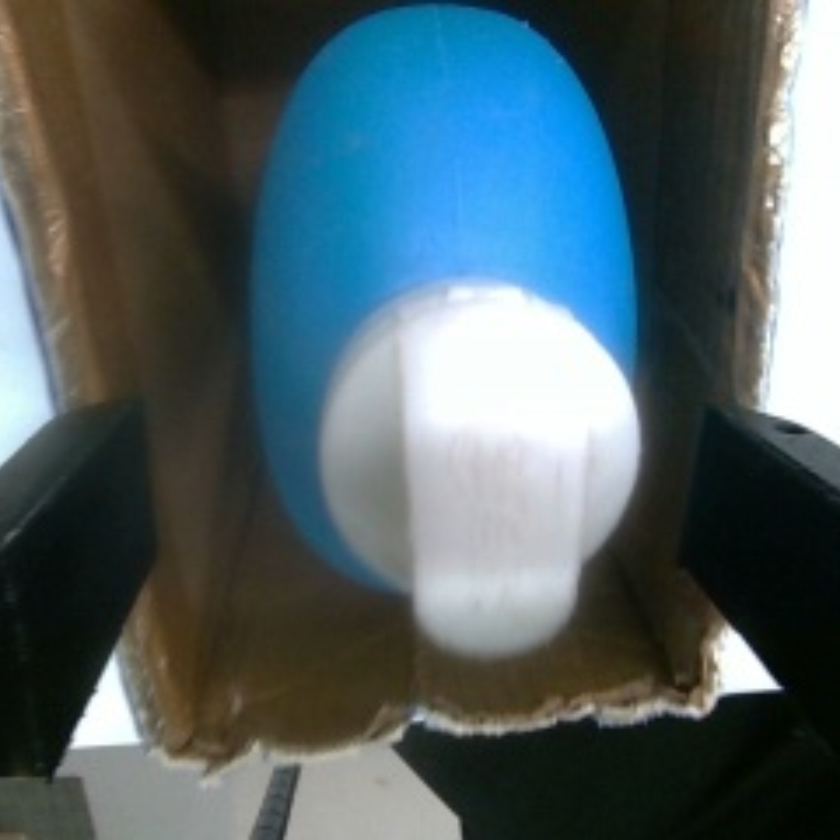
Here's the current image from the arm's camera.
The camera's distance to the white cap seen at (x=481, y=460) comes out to sixty-one millimetres.
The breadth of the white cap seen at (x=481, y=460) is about twenty-eight millimetres.
